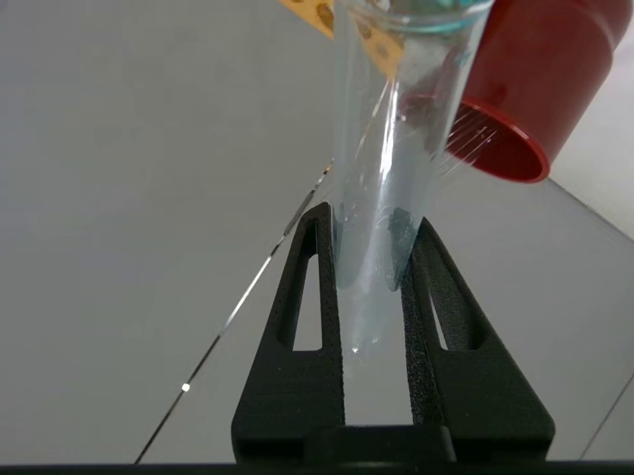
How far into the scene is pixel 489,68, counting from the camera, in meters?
Looks like 0.193 m.
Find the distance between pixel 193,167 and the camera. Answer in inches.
It's about 16.1 in away.
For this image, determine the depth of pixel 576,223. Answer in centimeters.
Maybe 44.8 cm.
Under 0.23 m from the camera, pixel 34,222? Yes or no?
No
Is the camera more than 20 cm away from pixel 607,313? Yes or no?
Yes
